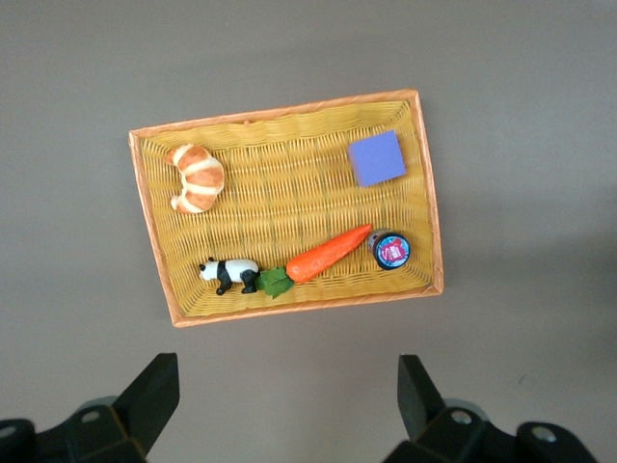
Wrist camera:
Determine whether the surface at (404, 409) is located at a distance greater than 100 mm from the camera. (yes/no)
Yes
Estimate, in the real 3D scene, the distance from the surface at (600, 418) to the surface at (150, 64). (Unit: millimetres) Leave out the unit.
906
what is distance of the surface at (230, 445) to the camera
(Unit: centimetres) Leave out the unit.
63.1
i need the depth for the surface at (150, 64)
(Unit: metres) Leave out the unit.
0.551
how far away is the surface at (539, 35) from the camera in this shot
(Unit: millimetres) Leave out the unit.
536
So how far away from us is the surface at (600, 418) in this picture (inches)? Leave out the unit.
24.0
